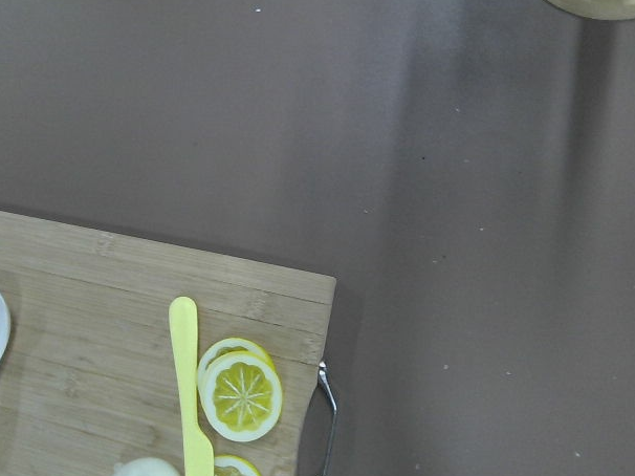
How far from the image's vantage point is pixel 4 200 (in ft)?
1.379

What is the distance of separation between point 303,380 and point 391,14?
29.0 centimetres

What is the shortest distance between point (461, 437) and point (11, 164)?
43.2 centimetres

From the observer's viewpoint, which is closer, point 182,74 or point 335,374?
point 335,374

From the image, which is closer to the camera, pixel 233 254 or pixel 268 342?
pixel 268 342

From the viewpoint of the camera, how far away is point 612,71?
1.157 feet

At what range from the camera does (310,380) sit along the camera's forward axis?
348 millimetres

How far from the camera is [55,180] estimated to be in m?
0.415

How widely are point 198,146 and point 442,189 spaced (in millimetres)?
198

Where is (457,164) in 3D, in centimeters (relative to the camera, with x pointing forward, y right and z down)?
(36.4, 10.5, -5.5)

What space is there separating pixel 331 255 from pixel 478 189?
0.120 meters

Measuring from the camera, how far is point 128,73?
41.4 cm

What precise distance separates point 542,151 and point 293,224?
0.192 meters

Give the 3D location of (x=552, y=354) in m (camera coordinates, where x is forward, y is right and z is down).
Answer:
(0.340, 0.165, 0.082)

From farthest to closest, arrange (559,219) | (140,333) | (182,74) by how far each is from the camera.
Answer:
1. (182,74)
2. (140,333)
3. (559,219)

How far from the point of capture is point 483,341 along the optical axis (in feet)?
1.142

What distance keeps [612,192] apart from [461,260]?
0.116 m

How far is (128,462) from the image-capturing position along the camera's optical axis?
0.363 m

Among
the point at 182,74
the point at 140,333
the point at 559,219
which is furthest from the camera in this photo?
the point at 182,74

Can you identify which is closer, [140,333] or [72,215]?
[140,333]

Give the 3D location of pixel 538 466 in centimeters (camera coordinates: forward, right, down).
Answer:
(33.4, 15.2, 15.7)

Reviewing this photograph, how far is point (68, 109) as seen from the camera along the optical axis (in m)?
0.420

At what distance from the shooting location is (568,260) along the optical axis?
1.130 ft
